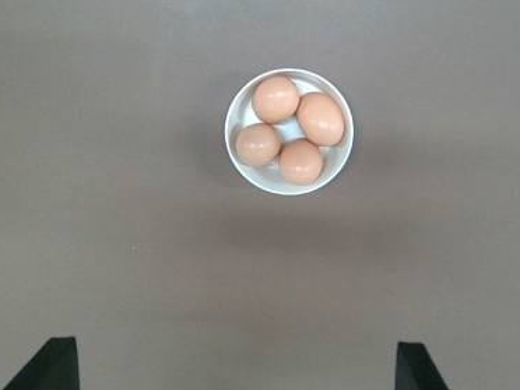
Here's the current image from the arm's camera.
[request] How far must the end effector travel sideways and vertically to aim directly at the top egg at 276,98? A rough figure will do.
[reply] right by 1 inch, then up by 3 inches
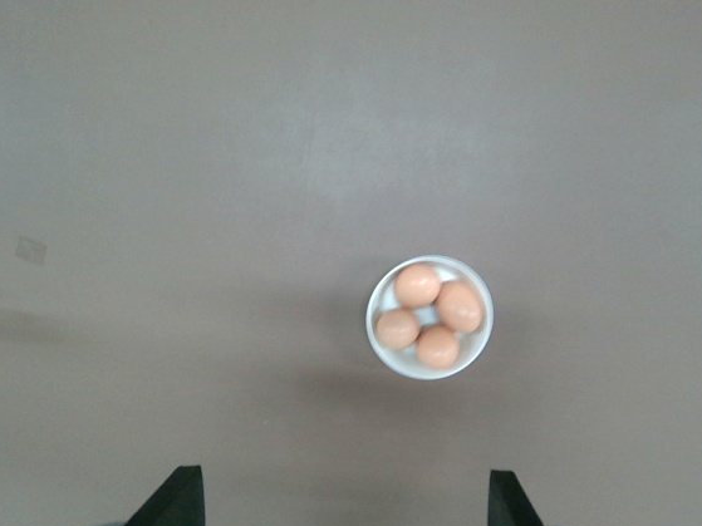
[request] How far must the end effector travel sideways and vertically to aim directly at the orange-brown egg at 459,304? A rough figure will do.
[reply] right by 3 inches, then up by 1 inch
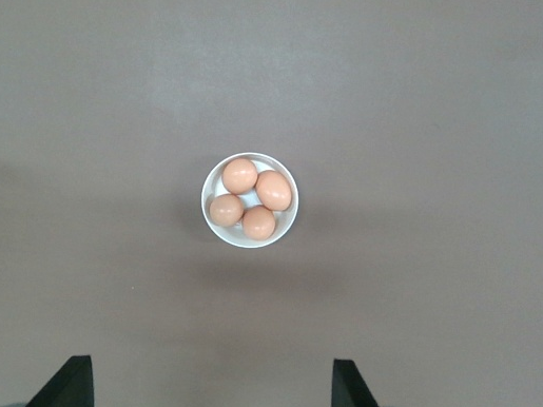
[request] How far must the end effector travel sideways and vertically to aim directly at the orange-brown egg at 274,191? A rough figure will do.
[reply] right by 2 inches, then up by 2 inches
